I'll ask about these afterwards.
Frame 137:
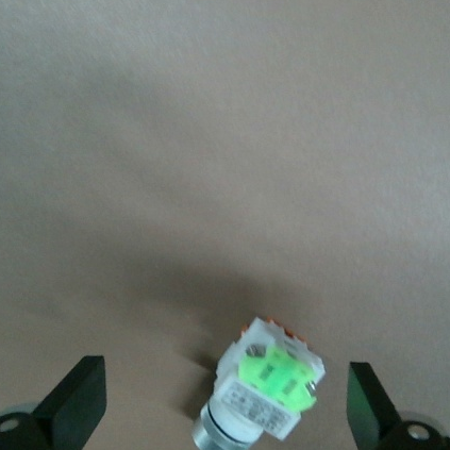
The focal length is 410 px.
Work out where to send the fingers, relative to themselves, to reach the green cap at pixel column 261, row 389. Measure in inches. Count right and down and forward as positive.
(+0.5, +0.2, +0.2)
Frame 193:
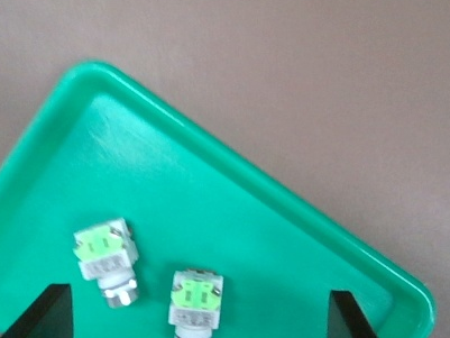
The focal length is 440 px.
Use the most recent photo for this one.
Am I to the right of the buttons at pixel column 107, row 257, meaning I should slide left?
yes
